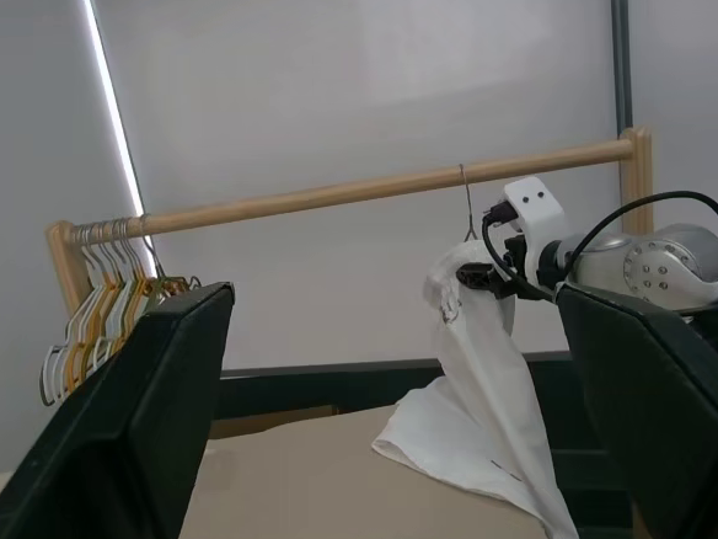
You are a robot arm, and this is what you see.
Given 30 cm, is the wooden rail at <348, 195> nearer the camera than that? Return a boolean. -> False
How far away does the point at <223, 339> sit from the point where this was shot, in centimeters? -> 9.5 cm.
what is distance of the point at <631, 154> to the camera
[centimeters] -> 69.5 cm.
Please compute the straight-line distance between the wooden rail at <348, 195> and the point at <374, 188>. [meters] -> 0.038 m.
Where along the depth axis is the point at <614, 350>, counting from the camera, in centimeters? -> 8.5 cm.
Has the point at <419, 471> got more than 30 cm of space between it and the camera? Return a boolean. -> True
